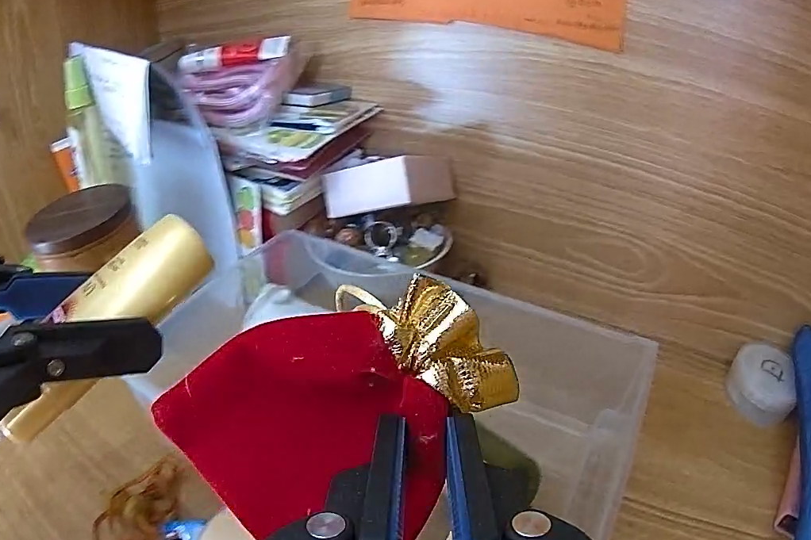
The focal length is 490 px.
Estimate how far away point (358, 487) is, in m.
0.09
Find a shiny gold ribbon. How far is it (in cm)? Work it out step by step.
Pixel: (432, 328)
Endpoints: (403, 369), (465, 302)
Apparent size = sqrt((465 - 403)**2 + (369 - 302)**2) = 91 px
Actual size ~ 2.3 cm
Depth = focal length * actual size / apparent size = 490 * 2.3 / 91 = 12.4 cm
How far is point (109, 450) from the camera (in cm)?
26.5
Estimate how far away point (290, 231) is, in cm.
33.5
